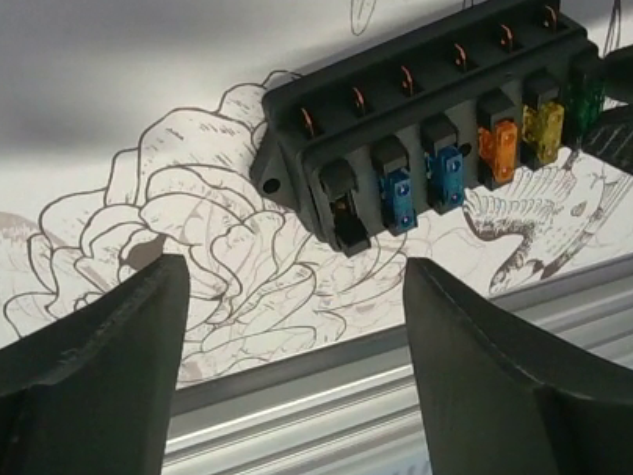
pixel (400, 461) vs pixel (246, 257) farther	pixel (400, 461)
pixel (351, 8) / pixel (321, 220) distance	2.3 in
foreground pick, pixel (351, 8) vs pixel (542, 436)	pixel (542, 436)
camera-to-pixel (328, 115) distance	6.5 in
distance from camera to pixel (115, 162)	6.5 in
